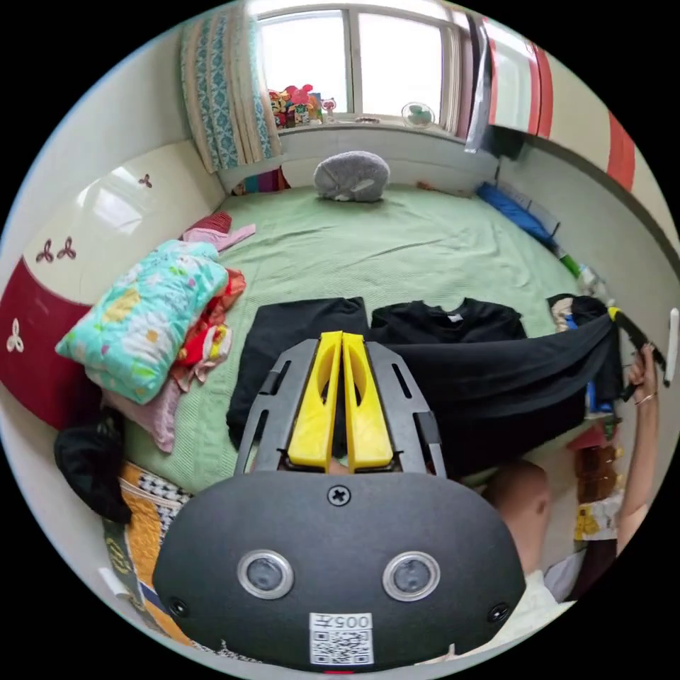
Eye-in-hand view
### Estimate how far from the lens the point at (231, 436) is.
40.5 cm

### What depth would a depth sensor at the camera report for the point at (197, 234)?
75.7 cm

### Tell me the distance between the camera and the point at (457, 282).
62.8 cm

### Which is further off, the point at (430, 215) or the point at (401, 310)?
The point at (430, 215)

